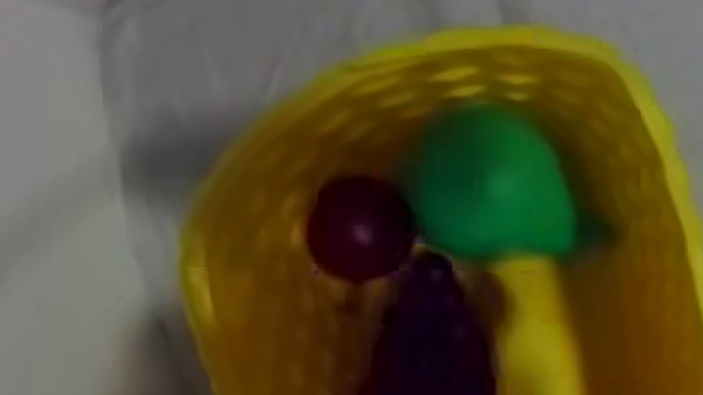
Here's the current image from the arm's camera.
Edge to edge, how wide is the pear seen at (x=490, y=185)?
~6.7cm
